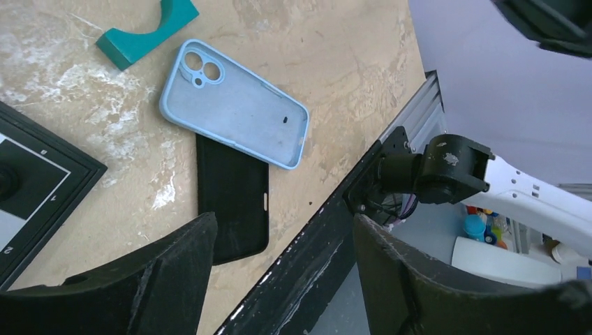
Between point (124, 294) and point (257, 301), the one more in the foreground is point (124, 294).
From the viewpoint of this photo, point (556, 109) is 54.5 centimetres away.
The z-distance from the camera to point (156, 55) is 24.8 centimetres.
